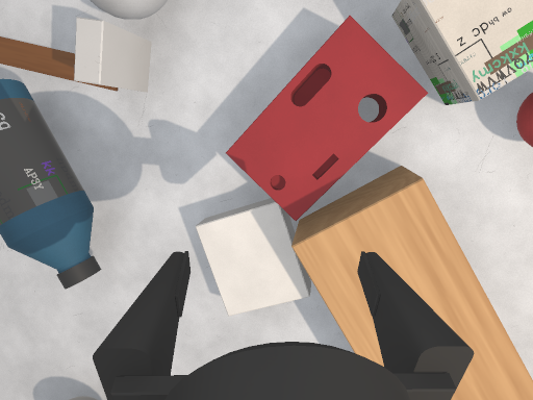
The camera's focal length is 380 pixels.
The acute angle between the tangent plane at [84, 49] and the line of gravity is 90 deg.
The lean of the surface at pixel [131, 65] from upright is 0 deg.
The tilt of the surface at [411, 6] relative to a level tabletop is 90 deg.
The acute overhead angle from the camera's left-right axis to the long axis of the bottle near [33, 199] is 63 deg.
